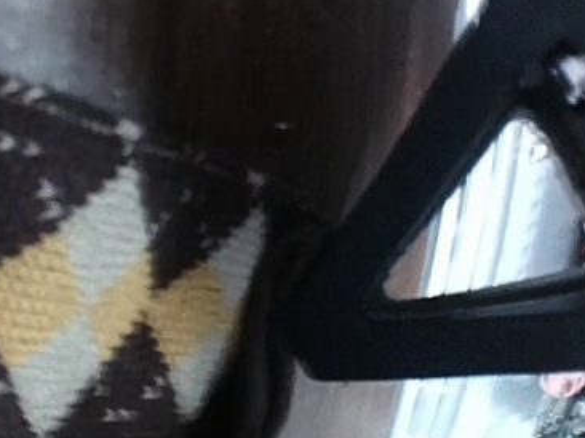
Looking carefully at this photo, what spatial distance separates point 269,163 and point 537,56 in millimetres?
48

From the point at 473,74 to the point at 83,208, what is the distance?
0.055 metres

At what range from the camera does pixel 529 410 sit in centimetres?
49.3

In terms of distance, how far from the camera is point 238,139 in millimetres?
85

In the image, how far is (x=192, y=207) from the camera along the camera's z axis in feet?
0.236

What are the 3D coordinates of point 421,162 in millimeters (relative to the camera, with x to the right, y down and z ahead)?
(19, -8, 79)

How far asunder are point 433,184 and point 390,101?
0.155 feet

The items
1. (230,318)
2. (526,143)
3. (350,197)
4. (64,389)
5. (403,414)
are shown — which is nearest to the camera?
(64,389)

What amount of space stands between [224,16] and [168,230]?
3.3cm

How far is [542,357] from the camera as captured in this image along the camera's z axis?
0.072 m

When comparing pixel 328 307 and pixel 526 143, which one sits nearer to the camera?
pixel 328 307

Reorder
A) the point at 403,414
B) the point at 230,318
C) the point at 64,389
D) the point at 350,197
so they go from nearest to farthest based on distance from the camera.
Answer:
1. the point at 64,389
2. the point at 230,318
3. the point at 350,197
4. the point at 403,414

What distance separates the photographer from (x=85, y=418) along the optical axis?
65 millimetres

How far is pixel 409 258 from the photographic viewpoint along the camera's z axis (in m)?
0.150

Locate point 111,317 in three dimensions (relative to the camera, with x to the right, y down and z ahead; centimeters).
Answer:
(-2.3, 1.3, 6.5)

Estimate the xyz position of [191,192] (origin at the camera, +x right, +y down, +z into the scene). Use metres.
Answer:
(-0.014, -0.004, 0.072)

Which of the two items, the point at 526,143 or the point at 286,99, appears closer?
the point at 286,99

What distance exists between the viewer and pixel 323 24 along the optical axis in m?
0.095

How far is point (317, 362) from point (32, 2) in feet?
0.235

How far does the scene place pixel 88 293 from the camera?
0.061 metres

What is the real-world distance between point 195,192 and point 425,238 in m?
0.099

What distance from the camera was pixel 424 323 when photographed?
0.081 m

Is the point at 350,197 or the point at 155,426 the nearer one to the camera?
the point at 155,426
